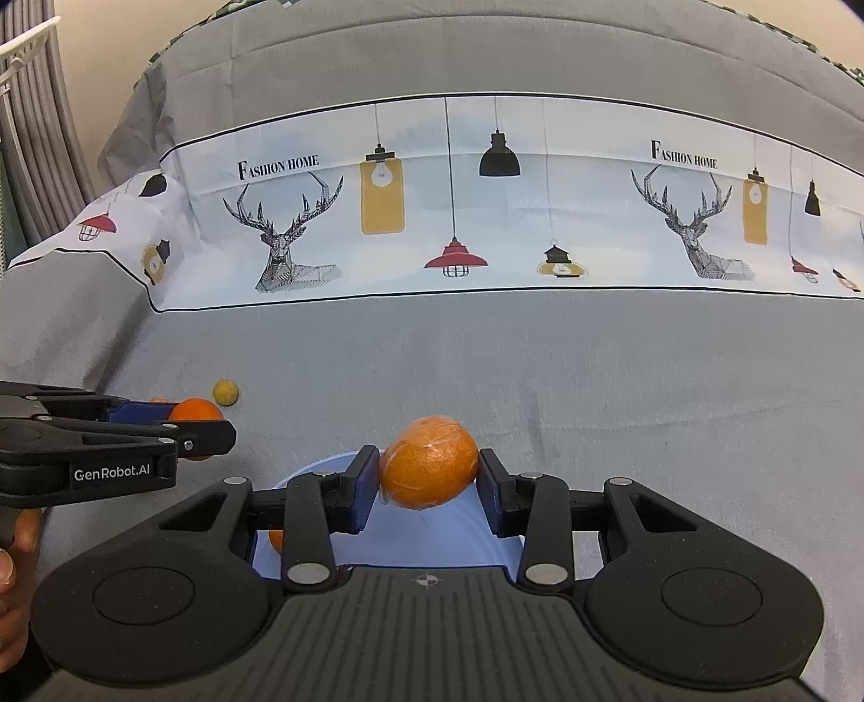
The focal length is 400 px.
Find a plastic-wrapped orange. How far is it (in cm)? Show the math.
Location: (430, 468)
Edge pixels: (389, 502), (465, 429)
Apparent size = sqrt((465 - 389)**2 + (502 - 429)**2) = 105 px
Real size ~ 3.7 cm
Depth = focal length * real size / apparent size = 400 * 3.7 / 105 = 14.1 cm
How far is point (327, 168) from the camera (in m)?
0.54
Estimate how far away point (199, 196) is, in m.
0.55
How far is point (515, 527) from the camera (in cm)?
9.4
